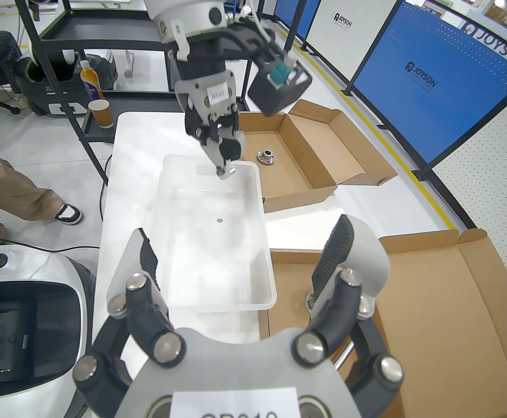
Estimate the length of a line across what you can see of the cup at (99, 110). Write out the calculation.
Physical span ~ 11.7 cm
Endpoints: (97, 99), (103, 128)
Apparent span = sqrt((103 - 97)**2 + (128 - 99)**2) = 30 px
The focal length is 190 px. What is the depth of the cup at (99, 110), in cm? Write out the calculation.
Depth = focal length * physical span / apparent span = 190 * 11.7 / 30 = 74.1 cm
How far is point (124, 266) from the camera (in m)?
0.09
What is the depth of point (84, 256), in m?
0.95
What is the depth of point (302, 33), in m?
2.79
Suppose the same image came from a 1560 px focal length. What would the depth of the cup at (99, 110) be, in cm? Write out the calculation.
Depth = focal length * physical span / apparent span = 1560 * 11.7 / 30 = 608.4 cm
